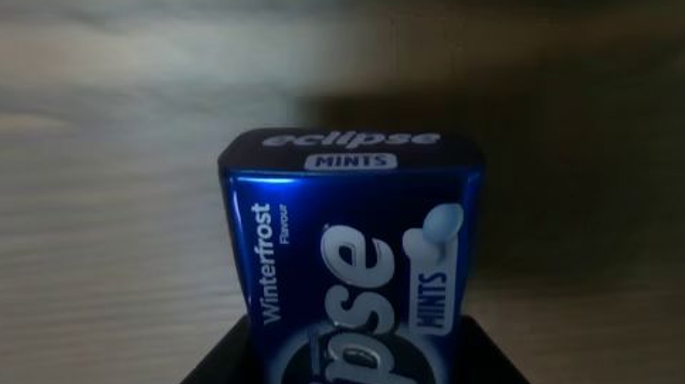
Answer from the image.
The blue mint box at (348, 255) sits 69 mm from the camera.
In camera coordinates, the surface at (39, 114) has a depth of 110 mm.
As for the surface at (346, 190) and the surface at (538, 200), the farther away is the surface at (538, 200).
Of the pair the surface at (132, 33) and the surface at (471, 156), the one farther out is the surface at (132, 33).
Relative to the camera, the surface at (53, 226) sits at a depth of 120 mm.
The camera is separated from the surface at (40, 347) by 135 mm.
